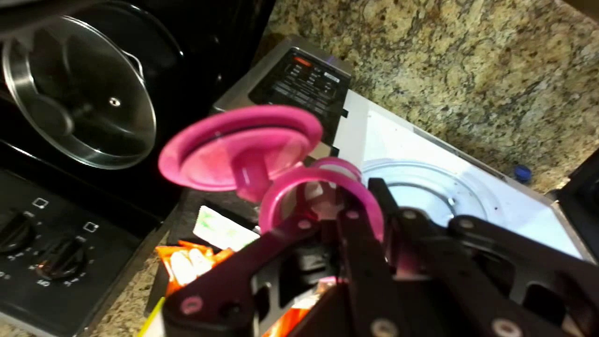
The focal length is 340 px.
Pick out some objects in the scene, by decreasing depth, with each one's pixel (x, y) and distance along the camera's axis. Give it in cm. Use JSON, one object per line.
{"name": "blue bottle cap", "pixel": [522, 173], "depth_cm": 52.6}
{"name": "black stove", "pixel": [73, 233], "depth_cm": 45.3}
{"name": "glass pot lid", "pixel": [88, 97], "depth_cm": 42.5}
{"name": "orange snack bag", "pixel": [183, 263], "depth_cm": 35.5}
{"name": "white green packet", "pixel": [221, 232], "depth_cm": 31.3}

